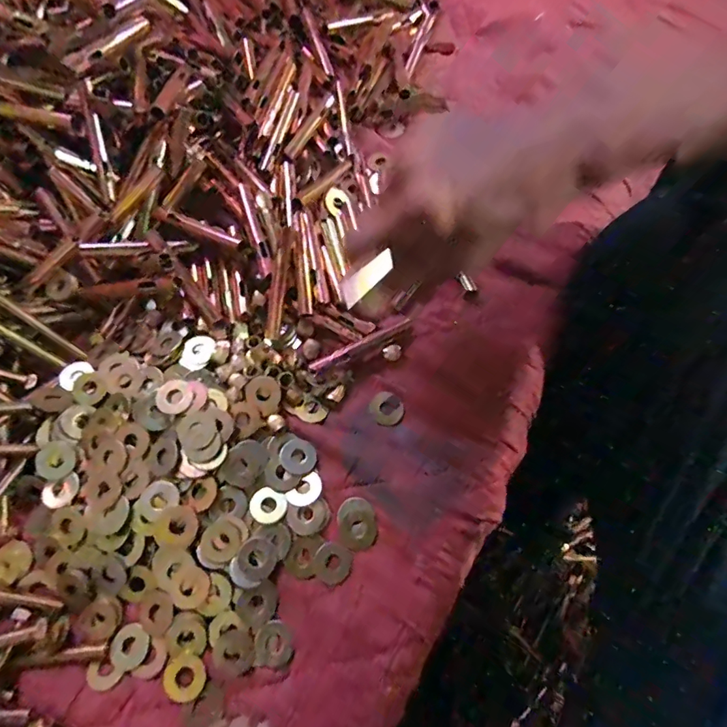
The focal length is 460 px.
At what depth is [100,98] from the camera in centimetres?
34.2

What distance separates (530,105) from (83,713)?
59.8 cm

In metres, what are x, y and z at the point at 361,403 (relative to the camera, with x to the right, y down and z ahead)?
(-0.002, 0.029, 0.338)

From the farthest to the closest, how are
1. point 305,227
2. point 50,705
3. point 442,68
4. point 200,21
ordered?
point 442,68 → point 200,21 → point 305,227 → point 50,705

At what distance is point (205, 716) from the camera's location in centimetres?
26.9

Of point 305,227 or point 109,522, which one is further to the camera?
point 305,227

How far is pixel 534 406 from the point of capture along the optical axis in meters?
0.348

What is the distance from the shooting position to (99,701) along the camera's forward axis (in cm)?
27.2

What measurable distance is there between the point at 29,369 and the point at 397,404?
282mm

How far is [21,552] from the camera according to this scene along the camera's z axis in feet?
0.997

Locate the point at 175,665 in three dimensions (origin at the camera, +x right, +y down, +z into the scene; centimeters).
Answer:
(-11.3, 18.2, 27.8)

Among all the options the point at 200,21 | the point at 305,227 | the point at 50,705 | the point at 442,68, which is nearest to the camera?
the point at 50,705

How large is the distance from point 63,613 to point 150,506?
8.3 centimetres

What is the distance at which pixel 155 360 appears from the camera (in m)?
0.341

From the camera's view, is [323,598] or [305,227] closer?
[323,598]

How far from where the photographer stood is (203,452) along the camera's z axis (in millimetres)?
303

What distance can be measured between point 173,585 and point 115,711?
0.072 metres

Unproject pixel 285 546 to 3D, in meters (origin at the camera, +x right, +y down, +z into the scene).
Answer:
(-0.051, 0.119, 0.301)

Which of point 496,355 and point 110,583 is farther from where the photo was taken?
point 496,355

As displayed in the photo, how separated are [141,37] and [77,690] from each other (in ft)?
1.518

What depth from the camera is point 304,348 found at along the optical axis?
1.146ft

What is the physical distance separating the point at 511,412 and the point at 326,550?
16.5 cm

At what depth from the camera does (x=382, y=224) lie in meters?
0.243
